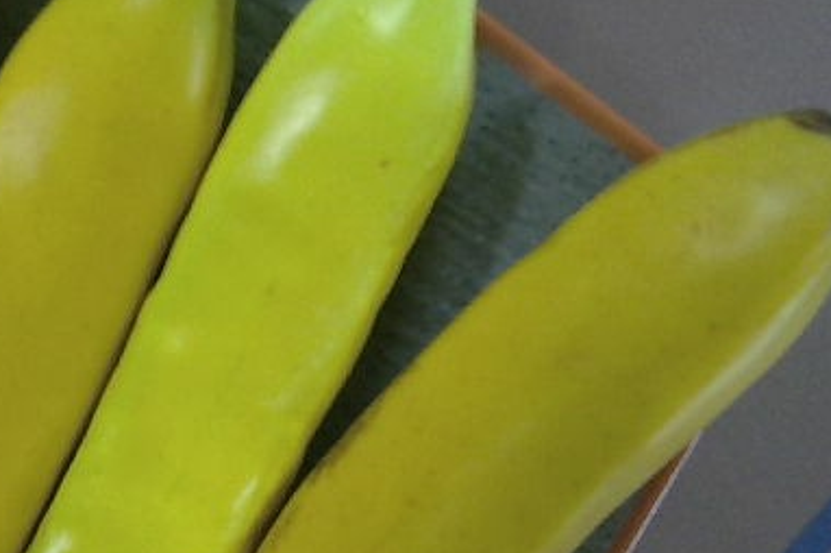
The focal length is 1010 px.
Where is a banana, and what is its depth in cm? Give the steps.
Position in the image: (616, 338)
Edge pixels: (400, 377), (590, 530)
Size in pixels = √((590 − 400)² + (530 − 377)²) = 244 px
Physical size ≈ 3.5 cm
Depth = focal length × physical size / size in pixels = 1010 × 3.5 / 244 = 14.5 cm
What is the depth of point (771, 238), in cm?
13.2
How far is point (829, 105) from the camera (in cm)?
24.6
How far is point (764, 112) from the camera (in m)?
0.243
